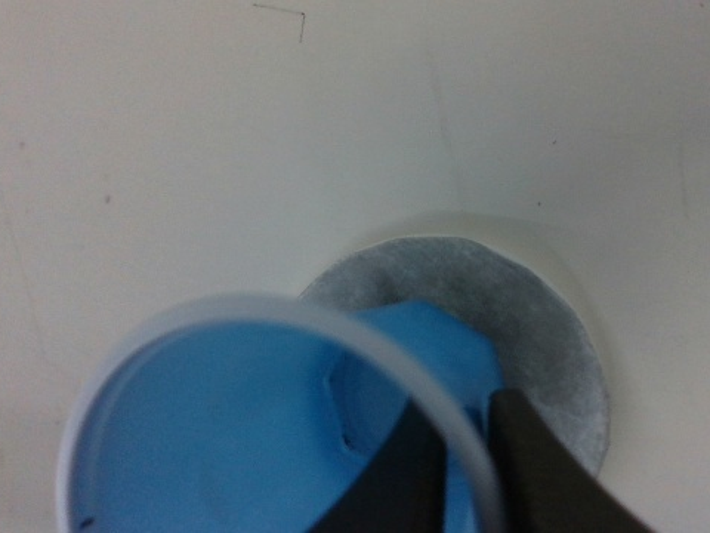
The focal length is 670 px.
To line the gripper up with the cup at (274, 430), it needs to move 0.043m left.
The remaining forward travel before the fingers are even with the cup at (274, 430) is 0.035m.
